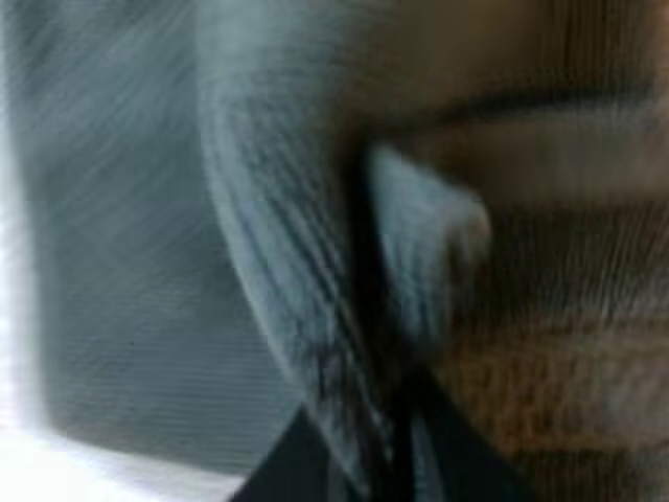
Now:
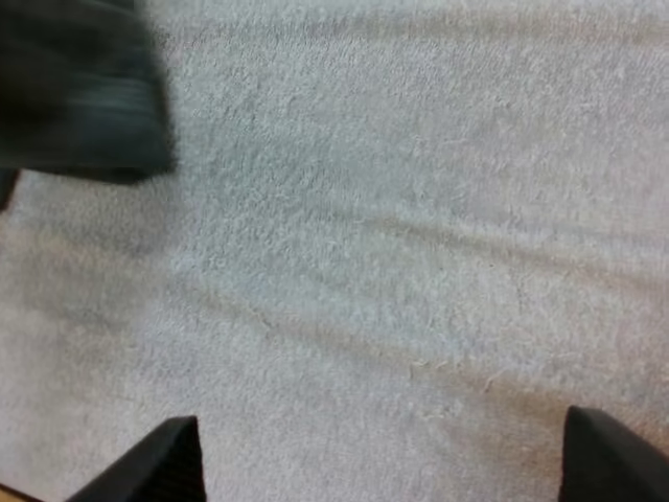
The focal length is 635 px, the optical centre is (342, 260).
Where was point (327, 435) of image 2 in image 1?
out of view
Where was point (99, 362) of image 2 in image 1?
out of view
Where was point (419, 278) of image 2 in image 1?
out of view
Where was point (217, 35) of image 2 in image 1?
out of view
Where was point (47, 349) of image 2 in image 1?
out of view
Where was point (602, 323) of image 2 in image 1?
out of view
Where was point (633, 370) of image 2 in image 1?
out of view
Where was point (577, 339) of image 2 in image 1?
out of view
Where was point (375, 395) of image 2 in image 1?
out of view
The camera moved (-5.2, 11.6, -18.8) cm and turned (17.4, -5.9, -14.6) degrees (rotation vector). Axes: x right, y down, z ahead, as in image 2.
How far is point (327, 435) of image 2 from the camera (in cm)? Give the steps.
Same point in image 1: out of view, so can't triangulate
Depth by eye ≈ 32.8 cm
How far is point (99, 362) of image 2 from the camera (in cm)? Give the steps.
Same point in image 1: out of view, so can't triangulate
Depth by eye ≈ 38.3 cm
